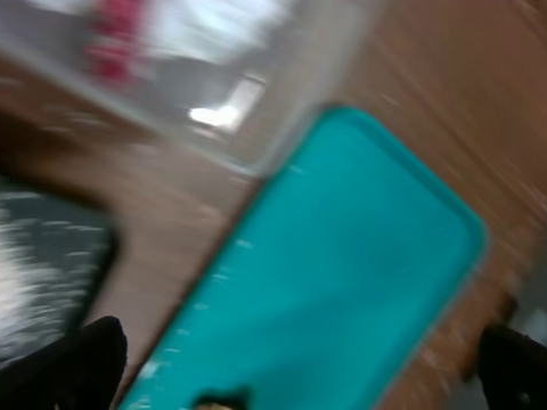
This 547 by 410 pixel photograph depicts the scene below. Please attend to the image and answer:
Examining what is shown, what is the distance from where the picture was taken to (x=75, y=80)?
0.276 meters

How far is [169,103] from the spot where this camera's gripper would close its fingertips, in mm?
248

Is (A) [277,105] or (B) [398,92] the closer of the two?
(A) [277,105]

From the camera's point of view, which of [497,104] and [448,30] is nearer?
[448,30]

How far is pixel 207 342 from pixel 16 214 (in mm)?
203

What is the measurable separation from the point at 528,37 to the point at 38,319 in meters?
0.574

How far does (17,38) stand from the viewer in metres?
0.258

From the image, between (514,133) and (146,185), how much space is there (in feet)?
1.427

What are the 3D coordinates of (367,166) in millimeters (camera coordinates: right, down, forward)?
(98, -40, 379)

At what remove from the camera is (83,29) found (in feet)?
0.856

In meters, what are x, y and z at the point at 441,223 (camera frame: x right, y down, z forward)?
(0.208, 0.023, 0.442)

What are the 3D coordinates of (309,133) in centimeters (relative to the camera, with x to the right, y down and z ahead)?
(3.4, -6.7, 34.8)

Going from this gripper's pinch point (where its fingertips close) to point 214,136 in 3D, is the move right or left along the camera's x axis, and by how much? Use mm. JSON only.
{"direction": "left", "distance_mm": 56}

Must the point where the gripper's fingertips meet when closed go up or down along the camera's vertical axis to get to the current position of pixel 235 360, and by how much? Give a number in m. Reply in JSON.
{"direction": "down", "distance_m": 0.133}

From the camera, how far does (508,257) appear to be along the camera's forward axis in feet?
1.692

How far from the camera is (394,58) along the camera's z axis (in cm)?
35.6

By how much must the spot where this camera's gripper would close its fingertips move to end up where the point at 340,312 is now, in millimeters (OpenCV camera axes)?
(72, 93, 335)

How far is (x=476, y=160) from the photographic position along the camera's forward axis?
0.435 metres

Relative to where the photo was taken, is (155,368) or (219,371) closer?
(155,368)

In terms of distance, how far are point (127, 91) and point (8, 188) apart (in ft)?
0.359

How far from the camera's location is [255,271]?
375 millimetres

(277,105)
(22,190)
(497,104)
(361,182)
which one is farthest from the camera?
(497,104)

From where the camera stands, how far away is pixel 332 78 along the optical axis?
1.119ft

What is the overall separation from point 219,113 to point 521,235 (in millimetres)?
466

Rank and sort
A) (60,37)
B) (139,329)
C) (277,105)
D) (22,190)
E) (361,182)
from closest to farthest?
(60,37) → (22,190) → (277,105) → (139,329) → (361,182)

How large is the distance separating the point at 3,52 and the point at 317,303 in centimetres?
34.8

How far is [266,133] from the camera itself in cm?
33.6
